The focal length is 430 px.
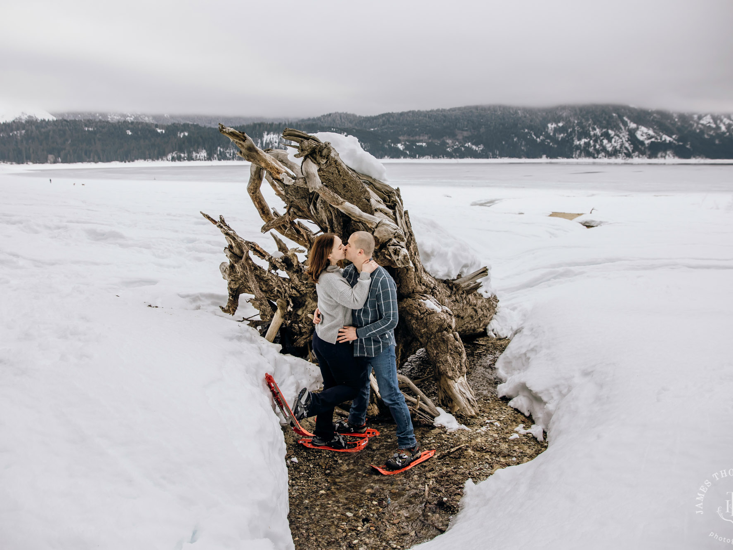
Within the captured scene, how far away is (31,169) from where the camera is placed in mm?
58613

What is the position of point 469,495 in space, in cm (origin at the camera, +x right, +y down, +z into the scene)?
(79, 170, 333)

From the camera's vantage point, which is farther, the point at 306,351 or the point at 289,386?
the point at 306,351

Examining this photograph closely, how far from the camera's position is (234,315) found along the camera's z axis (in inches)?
232

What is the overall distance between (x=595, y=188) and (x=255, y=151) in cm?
4379

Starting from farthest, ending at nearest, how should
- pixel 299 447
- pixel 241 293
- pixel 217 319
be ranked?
pixel 241 293
pixel 217 319
pixel 299 447

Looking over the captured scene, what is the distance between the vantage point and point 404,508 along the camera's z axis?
129 inches

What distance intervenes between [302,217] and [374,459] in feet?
9.66

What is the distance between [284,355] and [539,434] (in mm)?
2759

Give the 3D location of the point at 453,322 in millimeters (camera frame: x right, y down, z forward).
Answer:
(1031, 562, 5128)

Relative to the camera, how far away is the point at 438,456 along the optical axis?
3.88m

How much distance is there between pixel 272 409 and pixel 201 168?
254ft

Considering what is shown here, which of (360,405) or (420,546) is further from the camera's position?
(360,405)

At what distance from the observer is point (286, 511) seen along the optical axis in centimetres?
304

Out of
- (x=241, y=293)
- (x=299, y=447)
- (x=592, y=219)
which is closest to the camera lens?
(x=299, y=447)

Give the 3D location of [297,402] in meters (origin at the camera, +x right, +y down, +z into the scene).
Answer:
(-0.66, 1.21, 4.11)

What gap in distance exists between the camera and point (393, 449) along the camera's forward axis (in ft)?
13.2

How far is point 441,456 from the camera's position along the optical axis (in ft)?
12.8

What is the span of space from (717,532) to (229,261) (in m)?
4.87

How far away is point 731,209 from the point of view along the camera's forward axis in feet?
70.5

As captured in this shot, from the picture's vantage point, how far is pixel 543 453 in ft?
11.4

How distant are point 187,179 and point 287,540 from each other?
1707 inches
